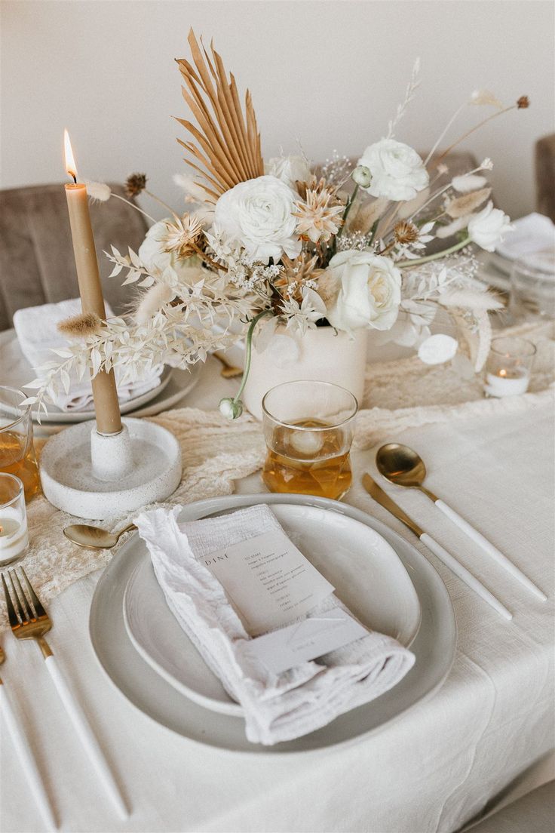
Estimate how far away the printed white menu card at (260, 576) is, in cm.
65.5
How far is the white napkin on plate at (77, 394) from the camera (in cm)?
105.8
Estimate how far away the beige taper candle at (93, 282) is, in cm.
71.8
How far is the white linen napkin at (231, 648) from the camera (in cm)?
54.7
